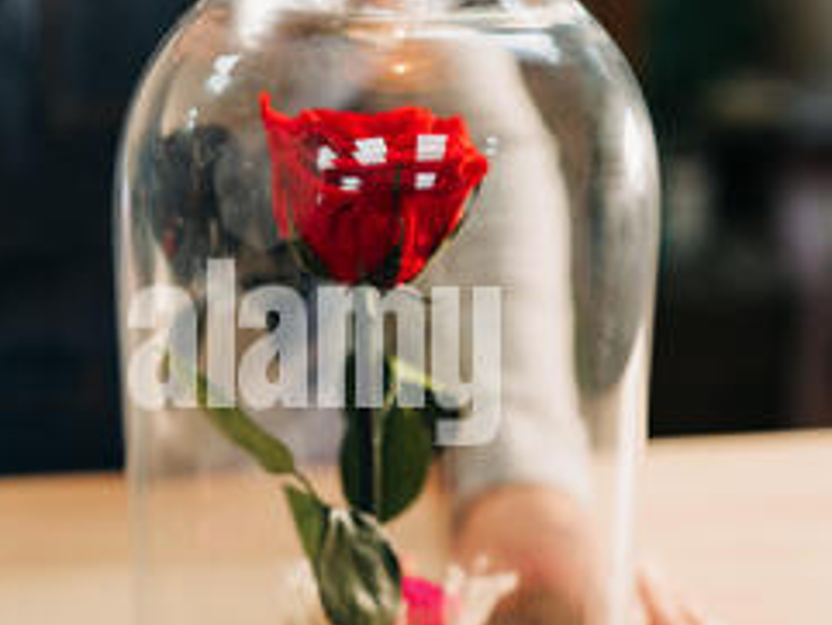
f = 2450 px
width of the red preserved rose at (371, 188)?
a) 229 mm
b) 55 mm
c) 27 mm
d) 113 mm
Answer:
b)
depth of the red preserved rose at (371, 188)
a) 683 mm
b) 1315 mm
Answer:
a)
How far from the glass cloche at (388, 443) is the red preserved rose at (371, 188)?
a) 163 mm
b) 79 mm
Answer:
b)
